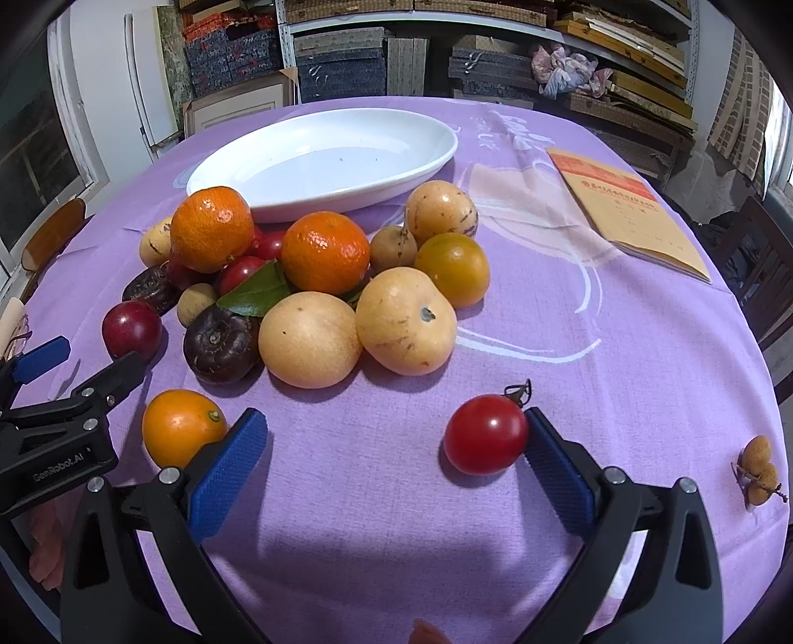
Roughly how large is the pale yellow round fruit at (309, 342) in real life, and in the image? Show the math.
True size ≈ 4.1 cm
Endpoints: (299, 293), (319, 388)
Apparent size = √((319 − 299)² + (388 − 293)²) = 97 px
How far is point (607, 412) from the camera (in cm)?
11.6
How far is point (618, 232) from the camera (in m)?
0.191
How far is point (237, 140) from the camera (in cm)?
27.6
